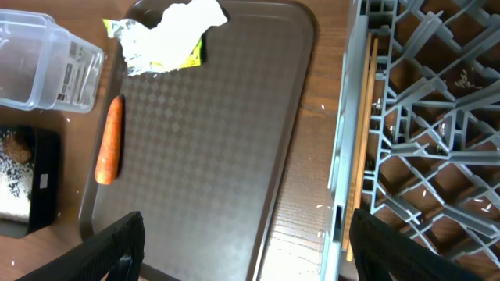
> Lateral shift needed to align the end effector with the grey rack located at [455, 152]?
[a] 204 millimetres left
[b] 204 millimetres right
b
> Should the end effector go left or right so it's aligned with the dark brown serving tray located at [211, 112]?
[a] left
[b] right
a
> Relative to where the hand is now, is the thin wooden stick located at [367, 114] left or right?
[a] right
[b] left
a
> How far away along the pointing direction is the grey rack located at [455, 152] from the gripper fingertips?
[a] 67 millimetres
[b] 100 millimetres
[c] 149 millimetres
c
> Forward gap along the tool axis between gripper tips and the dark brown serving tray located at [211, 112]?
[a] 589 millimetres
[b] 1296 millimetres
[c] 122 millimetres
[d] 268 millimetres
d
> What distance along the pointing axis separates the jaws from the thin wooden stick located at [367, 114]?
[a] 187 millimetres
[b] 284 millimetres
a
